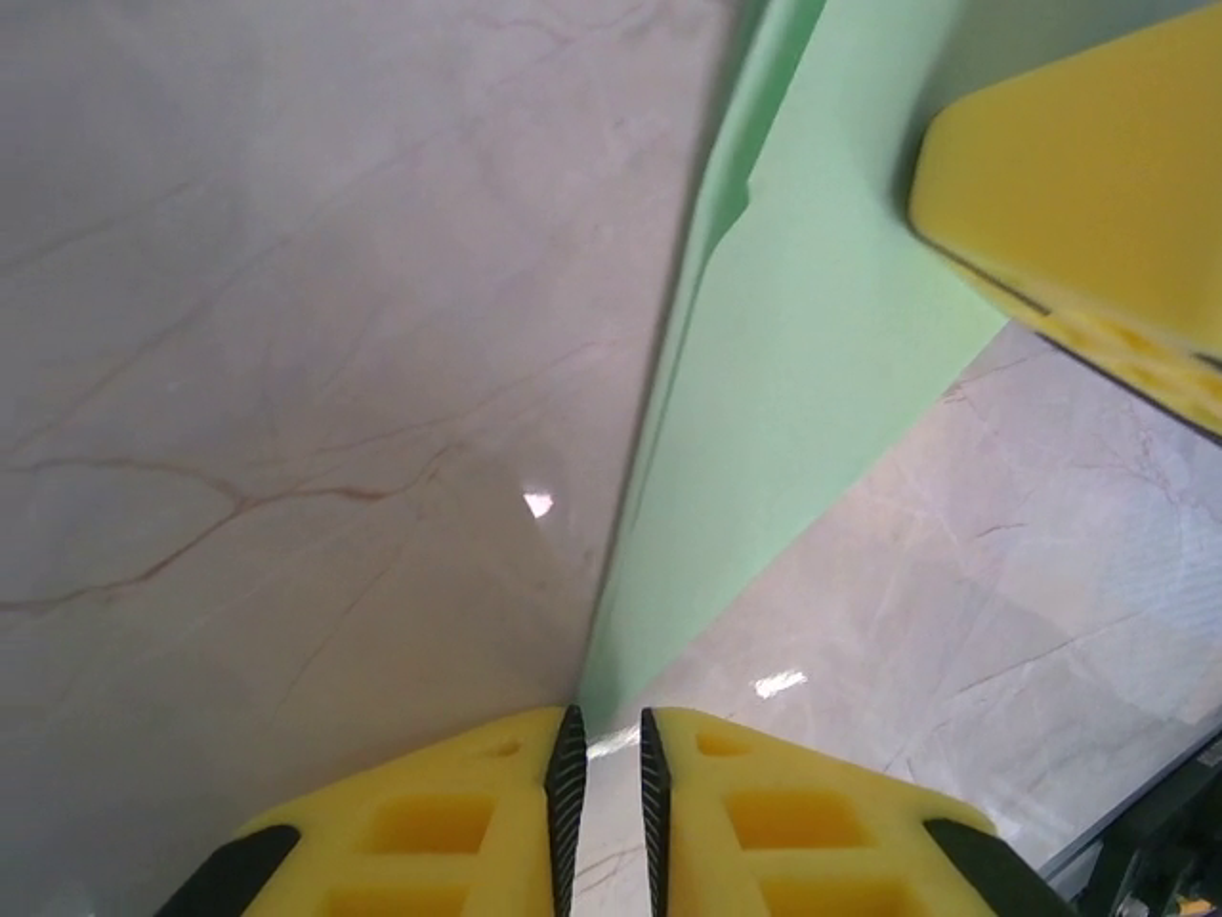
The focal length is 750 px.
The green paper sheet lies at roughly 3.7 inches from the camera.
